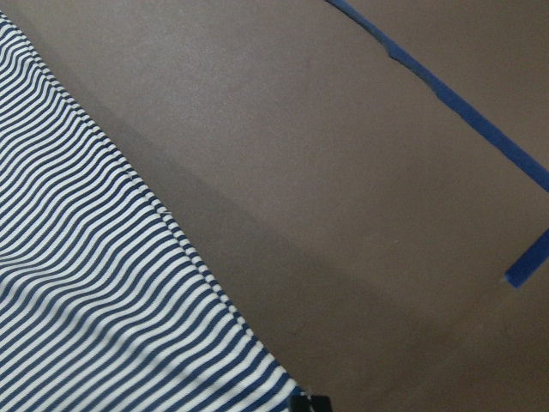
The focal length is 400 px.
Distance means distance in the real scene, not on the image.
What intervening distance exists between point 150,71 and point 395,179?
17.5cm

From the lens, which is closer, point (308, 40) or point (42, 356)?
point (42, 356)

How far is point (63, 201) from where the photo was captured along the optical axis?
24.2 cm

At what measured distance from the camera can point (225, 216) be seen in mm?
237

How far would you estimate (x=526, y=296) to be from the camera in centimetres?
21.3

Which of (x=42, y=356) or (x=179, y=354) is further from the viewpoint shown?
(x=42, y=356)

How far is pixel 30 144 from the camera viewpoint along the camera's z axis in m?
0.255

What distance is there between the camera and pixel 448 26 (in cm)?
25.9

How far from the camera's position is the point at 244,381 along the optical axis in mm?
173

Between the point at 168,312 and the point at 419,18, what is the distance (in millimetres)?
240

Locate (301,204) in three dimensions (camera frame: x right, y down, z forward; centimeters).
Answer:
(1.5, 0.0, 23.6)

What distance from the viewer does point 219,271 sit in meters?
0.229

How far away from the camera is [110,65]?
0.271 meters

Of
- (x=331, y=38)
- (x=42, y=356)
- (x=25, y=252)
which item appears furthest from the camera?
(x=331, y=38)

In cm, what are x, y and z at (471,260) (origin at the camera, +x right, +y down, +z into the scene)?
(10.9, 3.1, 22.0)

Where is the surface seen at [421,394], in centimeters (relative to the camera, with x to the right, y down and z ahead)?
(7.5, 9.8, 20.4)

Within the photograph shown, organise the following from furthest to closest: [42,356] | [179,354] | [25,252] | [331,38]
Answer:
[331,38]
[25,252]
[42,356]
[179,354]

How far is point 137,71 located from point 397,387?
0.250 m

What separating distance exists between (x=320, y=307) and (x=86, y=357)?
126 mm

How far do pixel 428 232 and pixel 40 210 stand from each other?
232mm

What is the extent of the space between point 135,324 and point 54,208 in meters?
0.095

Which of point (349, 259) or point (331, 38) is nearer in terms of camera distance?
point (349, 259)

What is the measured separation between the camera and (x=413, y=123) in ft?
0.799
